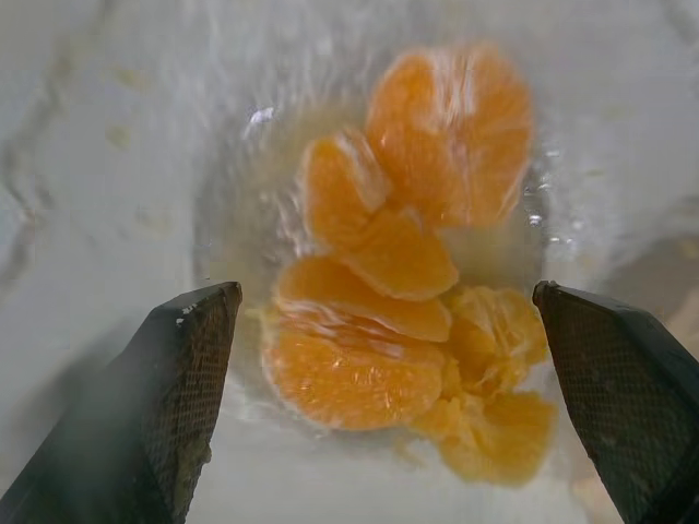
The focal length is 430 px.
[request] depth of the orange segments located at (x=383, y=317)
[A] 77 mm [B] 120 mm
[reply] [B] 120 mm
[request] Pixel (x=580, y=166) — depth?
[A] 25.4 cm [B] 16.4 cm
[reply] [B] 16.4 cm
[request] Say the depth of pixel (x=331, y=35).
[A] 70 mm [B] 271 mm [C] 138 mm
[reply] [C] 138 mm
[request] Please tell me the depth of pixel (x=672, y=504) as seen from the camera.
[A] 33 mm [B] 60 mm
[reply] [B] 60 mm
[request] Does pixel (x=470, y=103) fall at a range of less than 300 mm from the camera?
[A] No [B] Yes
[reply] [B] Yes
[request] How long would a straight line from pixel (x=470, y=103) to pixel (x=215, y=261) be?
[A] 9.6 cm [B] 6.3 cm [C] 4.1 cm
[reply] [A] 9.6 cm
